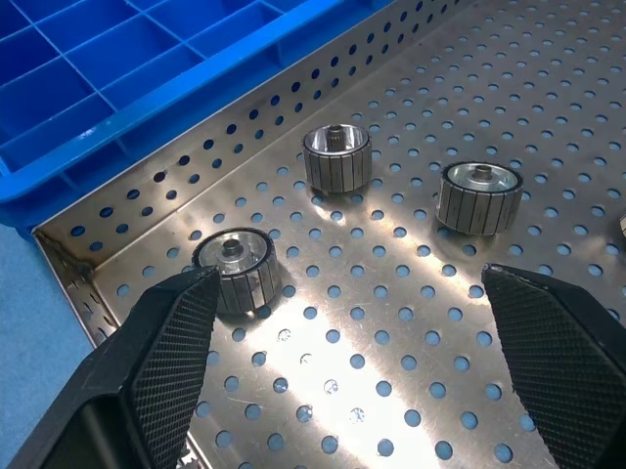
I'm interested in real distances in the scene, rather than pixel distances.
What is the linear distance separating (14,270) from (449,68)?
1.008ft

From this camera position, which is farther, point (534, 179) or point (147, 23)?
point (147, 23)

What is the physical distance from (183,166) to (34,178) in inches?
2.74

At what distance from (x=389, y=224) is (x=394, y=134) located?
0.07m

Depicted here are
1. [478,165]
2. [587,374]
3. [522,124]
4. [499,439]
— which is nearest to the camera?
[587,374]

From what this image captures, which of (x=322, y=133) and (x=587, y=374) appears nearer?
(x=587, y=374)

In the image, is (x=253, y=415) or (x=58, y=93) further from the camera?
(x=58, y=93)

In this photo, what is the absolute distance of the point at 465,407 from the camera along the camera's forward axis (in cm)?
15.8

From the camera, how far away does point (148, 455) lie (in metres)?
0.06

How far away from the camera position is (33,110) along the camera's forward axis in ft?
0.81

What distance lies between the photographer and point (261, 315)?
189mm

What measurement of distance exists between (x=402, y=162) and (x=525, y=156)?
7.2 centimetres

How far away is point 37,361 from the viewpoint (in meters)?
0.18

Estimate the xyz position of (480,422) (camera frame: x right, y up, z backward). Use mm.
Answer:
(71, -77, -154)

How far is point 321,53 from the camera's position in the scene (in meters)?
0.23

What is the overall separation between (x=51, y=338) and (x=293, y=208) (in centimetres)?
14.0

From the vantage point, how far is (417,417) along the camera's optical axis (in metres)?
0.16

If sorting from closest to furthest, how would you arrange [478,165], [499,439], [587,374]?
[587,374]
[499,439]
[478,165]

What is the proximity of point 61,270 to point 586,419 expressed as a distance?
0.19m

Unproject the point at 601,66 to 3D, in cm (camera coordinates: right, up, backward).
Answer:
(20.2, 11.4, -26.1)

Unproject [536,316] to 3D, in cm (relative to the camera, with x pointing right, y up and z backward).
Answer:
(4.8, -1.7, -7.9)

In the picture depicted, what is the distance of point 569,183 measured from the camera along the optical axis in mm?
214

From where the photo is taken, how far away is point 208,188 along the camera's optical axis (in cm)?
23.6
